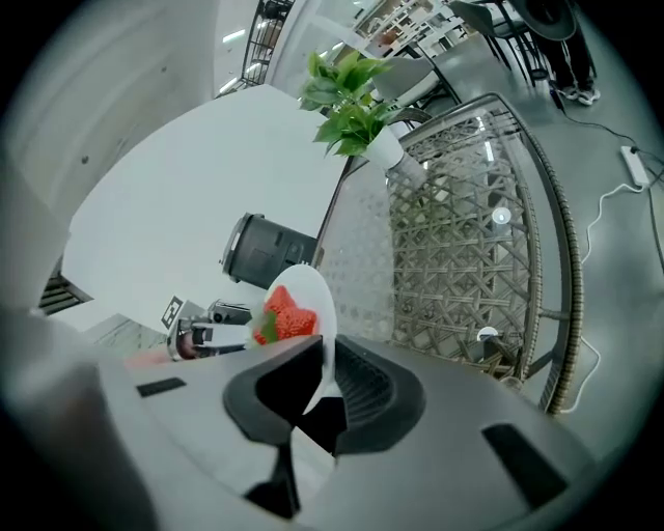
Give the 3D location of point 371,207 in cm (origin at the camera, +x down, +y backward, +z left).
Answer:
(-15.1, -41.7, -11.2)

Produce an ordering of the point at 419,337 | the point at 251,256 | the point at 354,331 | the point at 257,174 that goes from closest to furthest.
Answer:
1. the point at 419,337
2. the point at 354,331
3. the point at 251,256
4. the point at 257,174

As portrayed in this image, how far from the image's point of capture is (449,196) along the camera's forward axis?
0.228 meters

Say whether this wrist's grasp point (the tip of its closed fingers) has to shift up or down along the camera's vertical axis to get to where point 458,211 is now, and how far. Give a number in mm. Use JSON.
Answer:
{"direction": "up", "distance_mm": 137}

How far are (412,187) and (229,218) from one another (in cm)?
173.5

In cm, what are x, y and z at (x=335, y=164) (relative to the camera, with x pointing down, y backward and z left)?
(-144.1, -209.3, -5.6)

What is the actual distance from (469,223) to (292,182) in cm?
196.1

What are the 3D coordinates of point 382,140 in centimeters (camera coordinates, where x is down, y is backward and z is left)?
(-29.2, -31.1, -12.1)

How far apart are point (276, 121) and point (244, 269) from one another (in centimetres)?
204.4

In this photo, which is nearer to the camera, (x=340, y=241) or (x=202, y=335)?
(x=202, y=335)

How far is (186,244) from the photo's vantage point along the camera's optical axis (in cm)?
126.4

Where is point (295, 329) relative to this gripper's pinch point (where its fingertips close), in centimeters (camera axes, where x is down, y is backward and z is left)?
(0.7, -2.6, 2.6)

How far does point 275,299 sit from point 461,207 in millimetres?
301

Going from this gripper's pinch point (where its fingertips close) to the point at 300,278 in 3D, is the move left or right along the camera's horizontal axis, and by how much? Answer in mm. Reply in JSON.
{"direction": "left", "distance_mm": 23}

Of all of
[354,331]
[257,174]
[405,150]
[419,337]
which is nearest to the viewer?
[419,337]

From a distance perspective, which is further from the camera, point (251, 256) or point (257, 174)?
point (257, 174)

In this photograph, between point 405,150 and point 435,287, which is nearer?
point 435,287

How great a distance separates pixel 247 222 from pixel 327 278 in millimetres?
970

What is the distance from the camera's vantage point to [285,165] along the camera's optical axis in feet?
5.668

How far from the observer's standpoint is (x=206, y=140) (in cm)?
127.3

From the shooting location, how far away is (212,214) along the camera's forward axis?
1.371 metres

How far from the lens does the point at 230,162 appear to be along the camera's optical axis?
4.660 feet

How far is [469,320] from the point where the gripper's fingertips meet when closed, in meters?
0.185

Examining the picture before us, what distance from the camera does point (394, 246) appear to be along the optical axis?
30.6 cm

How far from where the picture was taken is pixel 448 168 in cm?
24.0

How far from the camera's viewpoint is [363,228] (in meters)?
0.417

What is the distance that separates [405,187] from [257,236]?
111.2cm
